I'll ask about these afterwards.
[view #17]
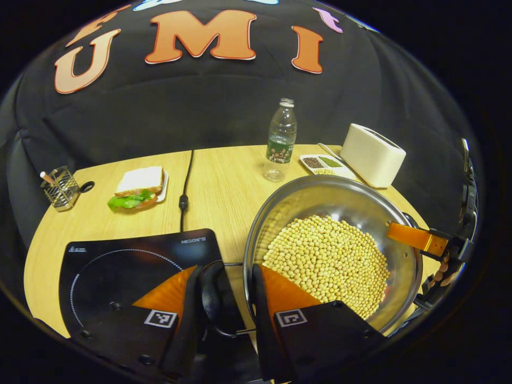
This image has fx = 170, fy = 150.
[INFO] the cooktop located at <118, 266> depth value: 14.6cm.
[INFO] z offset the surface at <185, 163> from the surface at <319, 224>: 21.1cm.
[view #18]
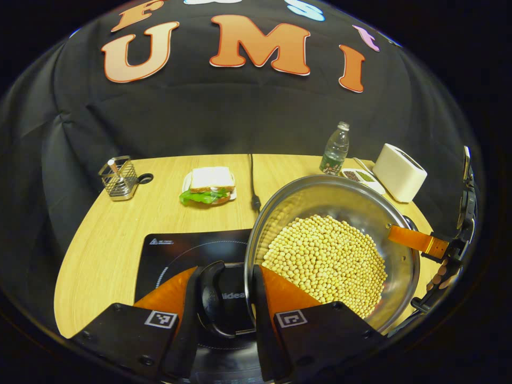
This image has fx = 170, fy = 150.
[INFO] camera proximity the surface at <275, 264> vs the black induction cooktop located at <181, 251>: The surface at <275, 264>.
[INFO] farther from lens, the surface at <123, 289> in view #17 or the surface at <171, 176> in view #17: The surface at <171, 176> in view #17.
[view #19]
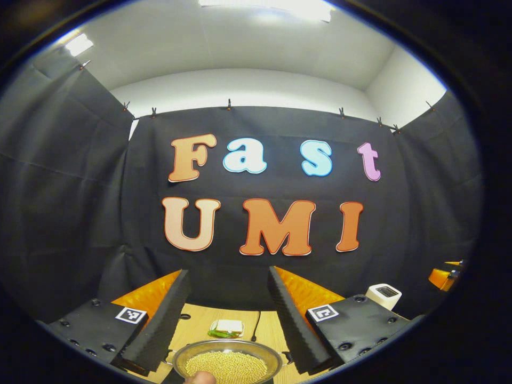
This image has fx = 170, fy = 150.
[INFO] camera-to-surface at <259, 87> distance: 119.9cm.
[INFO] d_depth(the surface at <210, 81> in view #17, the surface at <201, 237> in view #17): 21.4cm.
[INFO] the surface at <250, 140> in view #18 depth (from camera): 64.1cm.
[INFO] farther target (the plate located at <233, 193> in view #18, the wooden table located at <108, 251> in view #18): The plate.
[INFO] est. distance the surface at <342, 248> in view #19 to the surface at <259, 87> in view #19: 145.3cm.
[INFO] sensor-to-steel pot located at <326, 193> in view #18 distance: 23.7cm.
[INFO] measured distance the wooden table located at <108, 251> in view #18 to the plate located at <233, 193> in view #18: 33.9cm.
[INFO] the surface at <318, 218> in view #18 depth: 25.2cm.
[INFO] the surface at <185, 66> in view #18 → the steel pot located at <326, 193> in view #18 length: 58.6cm.
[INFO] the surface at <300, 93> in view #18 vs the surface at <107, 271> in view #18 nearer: The surface at <107, 271> in view #18.
